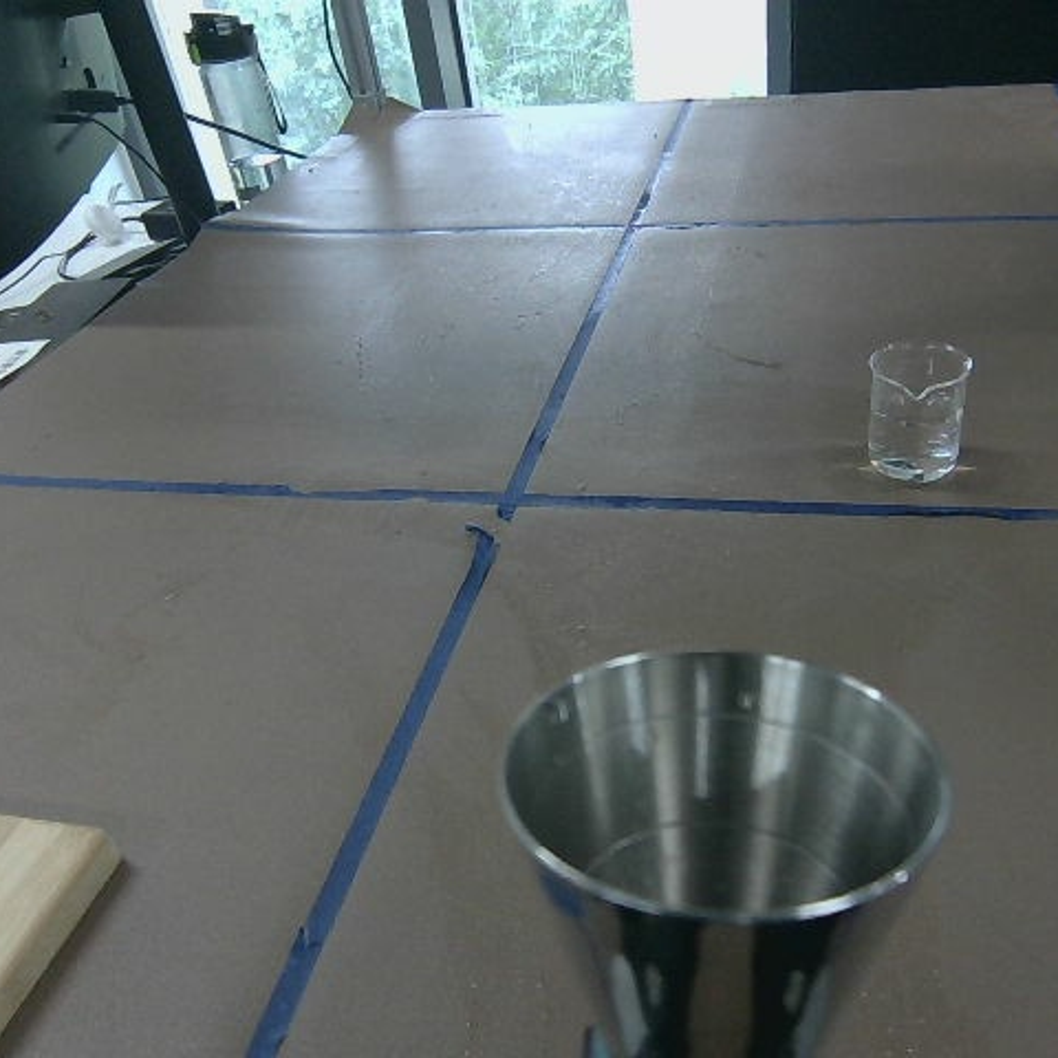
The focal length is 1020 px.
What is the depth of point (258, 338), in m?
0.74
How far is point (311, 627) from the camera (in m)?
0.48
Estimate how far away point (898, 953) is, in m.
0.33
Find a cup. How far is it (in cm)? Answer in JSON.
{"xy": [924, 439], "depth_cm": 52.2}
